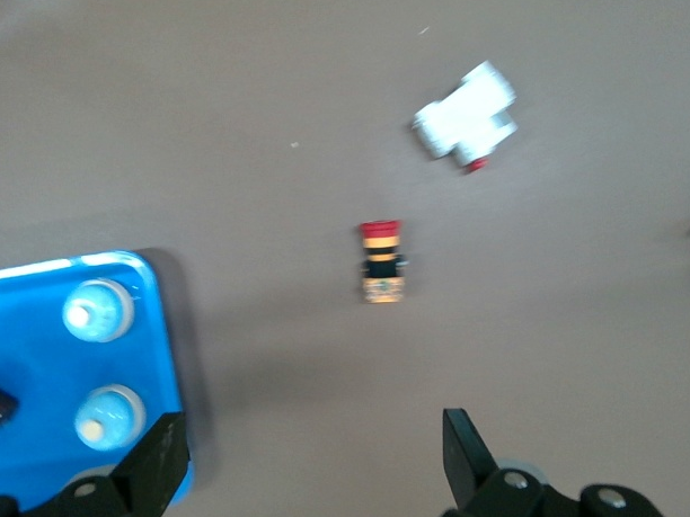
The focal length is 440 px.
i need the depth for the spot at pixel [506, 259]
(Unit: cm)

43.0cm

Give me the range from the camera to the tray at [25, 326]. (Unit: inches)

18.3in

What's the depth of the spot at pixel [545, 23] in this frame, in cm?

41.4cm

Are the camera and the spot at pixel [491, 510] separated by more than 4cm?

yes

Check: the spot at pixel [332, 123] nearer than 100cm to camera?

yes

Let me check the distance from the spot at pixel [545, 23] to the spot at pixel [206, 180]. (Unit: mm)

364mm

